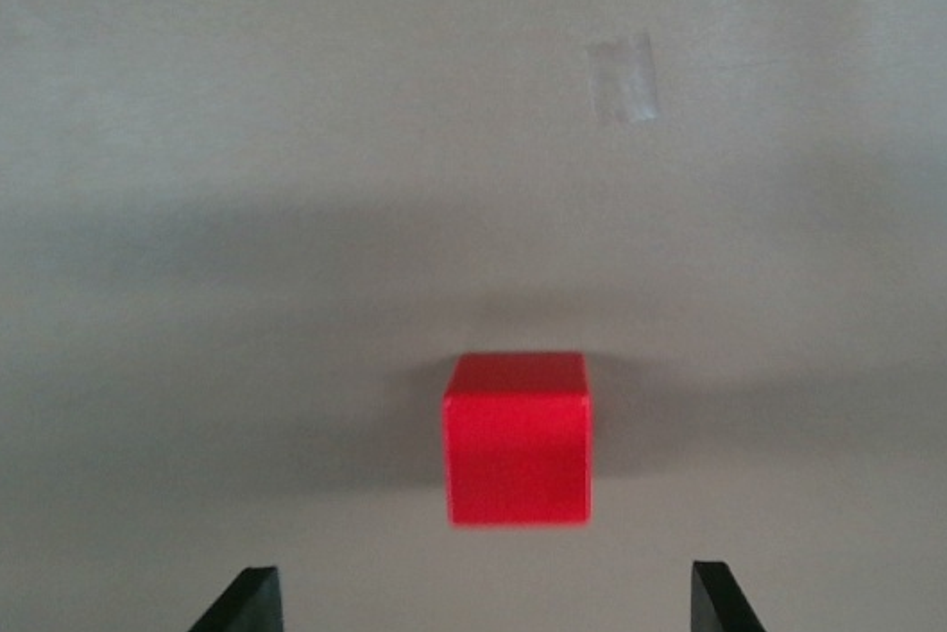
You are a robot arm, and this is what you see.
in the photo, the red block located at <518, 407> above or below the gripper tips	above
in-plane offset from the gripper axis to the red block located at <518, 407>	0.5 cm to the right, then 2.5 cm up
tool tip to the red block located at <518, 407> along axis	7.2 cm
